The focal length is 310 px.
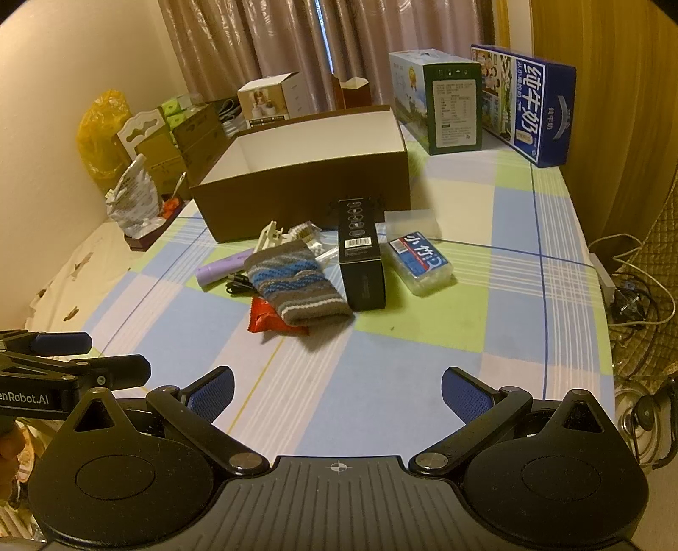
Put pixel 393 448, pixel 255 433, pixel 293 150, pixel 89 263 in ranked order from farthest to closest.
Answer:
1. pixel 89 263
2. pixel 293 150
3. pixel 255 433
4. pixel 393 448

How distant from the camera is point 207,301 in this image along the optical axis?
1.451 feet

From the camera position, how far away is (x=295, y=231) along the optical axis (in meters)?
0.483

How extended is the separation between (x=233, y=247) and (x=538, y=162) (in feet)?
2.043

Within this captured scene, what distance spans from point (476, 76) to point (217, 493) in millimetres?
696

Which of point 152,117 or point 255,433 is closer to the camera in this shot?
point 255,433

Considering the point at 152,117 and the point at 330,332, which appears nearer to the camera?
the point at 330,332

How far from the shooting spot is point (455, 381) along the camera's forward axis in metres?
0.110

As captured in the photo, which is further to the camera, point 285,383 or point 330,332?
point 330,332

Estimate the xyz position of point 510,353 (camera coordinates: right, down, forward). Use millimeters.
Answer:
(186, 65, 302)

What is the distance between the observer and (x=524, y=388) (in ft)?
0.895

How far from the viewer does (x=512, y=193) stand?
0.484 metres

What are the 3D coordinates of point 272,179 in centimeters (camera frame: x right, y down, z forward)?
(-9.7, -16.6, 43.8)

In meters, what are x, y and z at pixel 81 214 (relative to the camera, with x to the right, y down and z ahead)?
(-1.465, -0.450, 1.324)

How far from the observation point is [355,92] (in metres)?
0.621

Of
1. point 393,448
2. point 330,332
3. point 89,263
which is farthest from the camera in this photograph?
point 89,263

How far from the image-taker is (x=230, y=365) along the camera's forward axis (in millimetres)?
359

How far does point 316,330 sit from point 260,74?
68.29 inches

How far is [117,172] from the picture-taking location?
4.294 feet

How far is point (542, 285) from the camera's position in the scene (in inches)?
13.79

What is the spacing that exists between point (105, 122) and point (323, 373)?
5.657 ft

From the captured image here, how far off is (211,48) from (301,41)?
64.9 cm

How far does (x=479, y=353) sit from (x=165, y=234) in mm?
638
